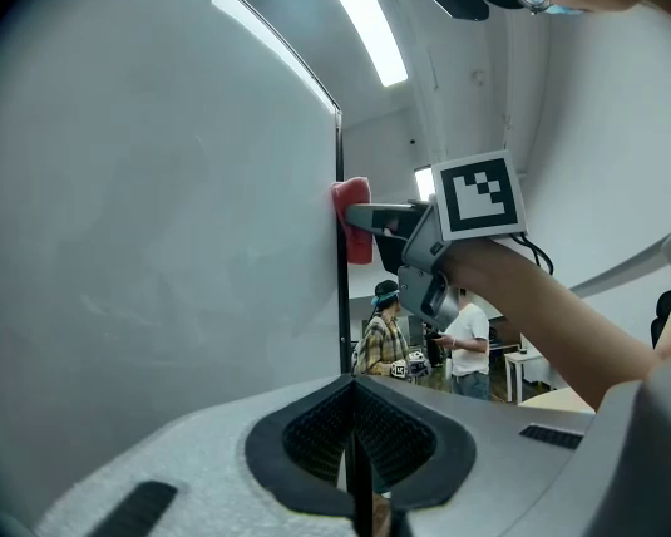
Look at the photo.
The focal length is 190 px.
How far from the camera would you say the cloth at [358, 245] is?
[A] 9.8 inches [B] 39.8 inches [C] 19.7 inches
A
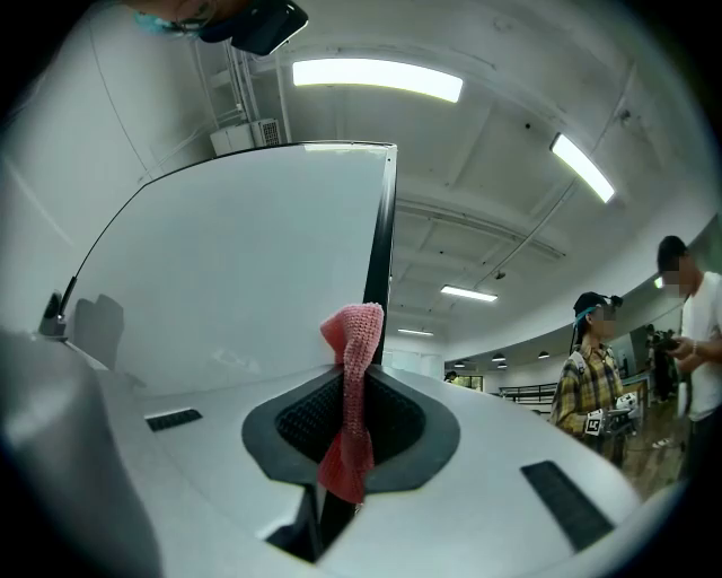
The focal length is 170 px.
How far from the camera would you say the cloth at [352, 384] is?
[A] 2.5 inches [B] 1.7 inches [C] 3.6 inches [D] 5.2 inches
C
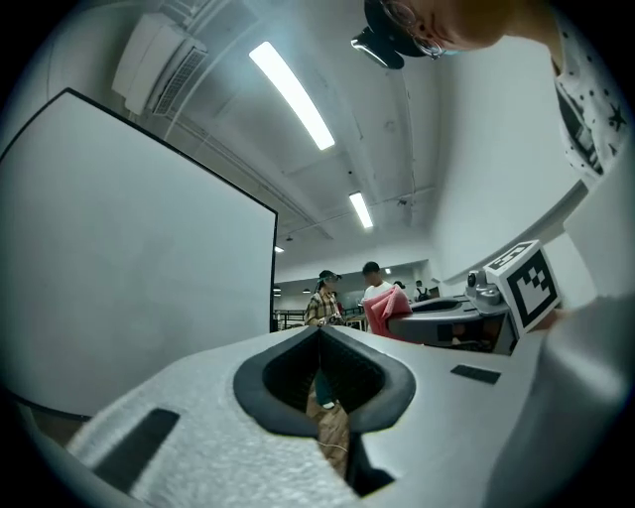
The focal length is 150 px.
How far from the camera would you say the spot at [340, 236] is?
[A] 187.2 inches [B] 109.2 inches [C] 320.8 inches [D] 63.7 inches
A
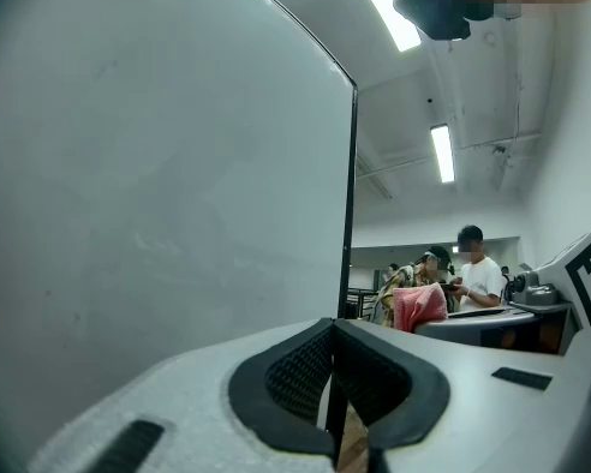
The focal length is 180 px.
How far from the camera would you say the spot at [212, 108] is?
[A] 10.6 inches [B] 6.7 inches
B
